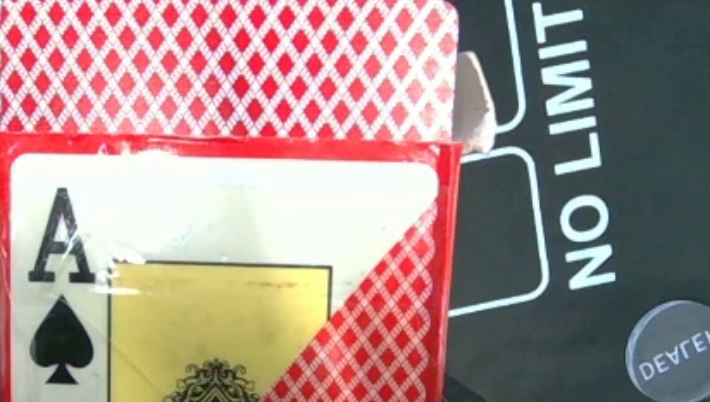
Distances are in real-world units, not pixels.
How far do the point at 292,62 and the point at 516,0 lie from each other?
0.270m

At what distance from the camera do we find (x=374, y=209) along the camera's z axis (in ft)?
0.339

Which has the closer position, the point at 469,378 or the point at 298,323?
the point at 298,323

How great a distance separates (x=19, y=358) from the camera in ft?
0.321

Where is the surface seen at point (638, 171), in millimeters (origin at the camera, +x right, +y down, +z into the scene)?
(127, -12, 368)

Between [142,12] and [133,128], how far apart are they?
1.5 centimetres

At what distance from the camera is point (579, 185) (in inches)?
14.30

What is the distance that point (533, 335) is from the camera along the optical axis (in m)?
0.364

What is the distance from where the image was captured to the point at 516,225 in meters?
0.358

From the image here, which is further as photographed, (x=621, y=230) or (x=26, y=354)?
(x=621, y=230)

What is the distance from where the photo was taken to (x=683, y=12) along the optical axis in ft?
1.205

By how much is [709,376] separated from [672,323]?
0.033m

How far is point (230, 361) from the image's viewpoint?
0.102 metres

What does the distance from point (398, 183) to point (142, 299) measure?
38 millimetres

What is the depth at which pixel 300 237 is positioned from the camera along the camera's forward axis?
10.2 cm

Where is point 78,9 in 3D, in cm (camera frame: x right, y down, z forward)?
(-3.7, -2.6, 9.8)

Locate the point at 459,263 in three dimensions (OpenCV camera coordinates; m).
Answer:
(0.046, 0.029, 0.354)

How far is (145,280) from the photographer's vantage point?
100 mm

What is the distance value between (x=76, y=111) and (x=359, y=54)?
0.127 ft

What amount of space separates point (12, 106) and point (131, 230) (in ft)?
0.076

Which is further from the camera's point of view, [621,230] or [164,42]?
[621,230]
